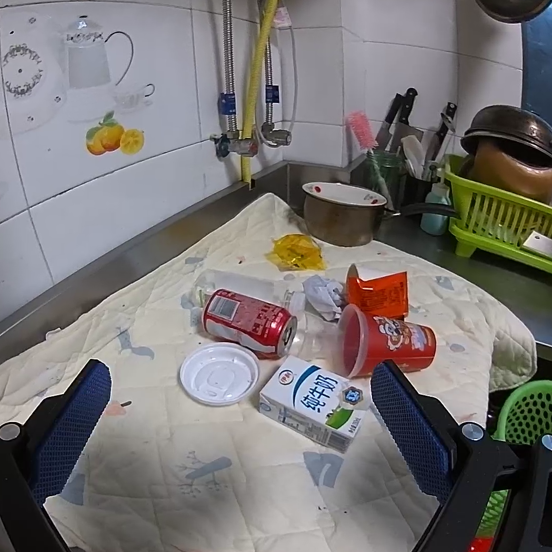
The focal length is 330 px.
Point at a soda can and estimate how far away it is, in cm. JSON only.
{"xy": [259, 326], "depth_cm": 37.6}
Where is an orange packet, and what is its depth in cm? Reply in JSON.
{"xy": [379, 295], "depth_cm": 40.9}
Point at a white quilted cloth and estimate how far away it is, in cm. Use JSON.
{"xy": [207, 509], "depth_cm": 24.1}
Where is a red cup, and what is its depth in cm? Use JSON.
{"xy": [368, 340], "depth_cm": 32.6}
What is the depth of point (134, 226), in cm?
46.8
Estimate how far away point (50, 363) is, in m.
0.331
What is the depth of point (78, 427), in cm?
8.5
